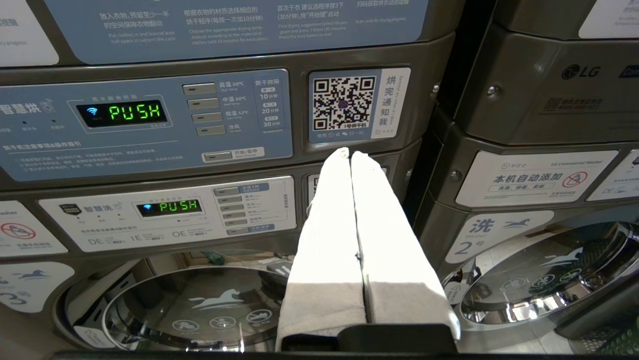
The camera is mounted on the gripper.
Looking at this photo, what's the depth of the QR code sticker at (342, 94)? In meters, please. 0.327 m
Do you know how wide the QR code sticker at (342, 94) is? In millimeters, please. 62 mm
